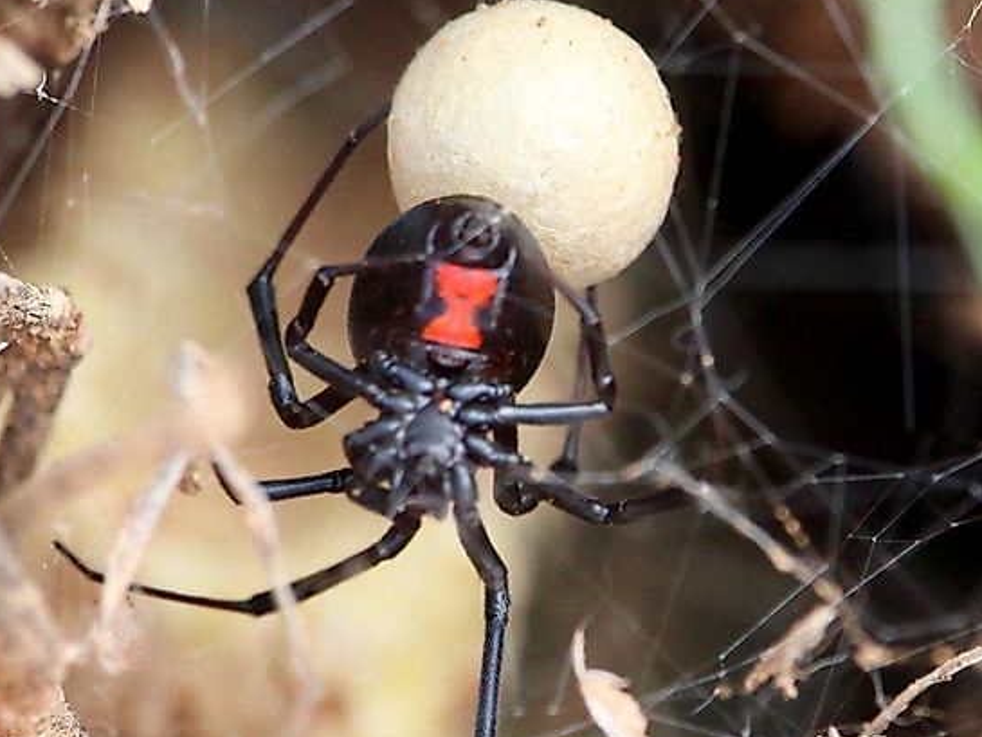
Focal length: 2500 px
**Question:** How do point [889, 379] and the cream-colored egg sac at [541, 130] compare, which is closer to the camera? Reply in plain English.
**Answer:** The closer one is the cream-colored egg sac at [541, 130].

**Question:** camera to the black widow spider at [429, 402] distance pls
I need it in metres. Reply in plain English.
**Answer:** It's about 0.116 m away.

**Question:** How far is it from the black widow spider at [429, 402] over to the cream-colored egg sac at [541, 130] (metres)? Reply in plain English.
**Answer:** Roughly 0.017 m.

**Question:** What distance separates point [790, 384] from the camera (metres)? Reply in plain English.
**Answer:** 0.135 m from the camera.

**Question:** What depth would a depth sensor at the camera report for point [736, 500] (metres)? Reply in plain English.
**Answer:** Approximately 0.131 m.

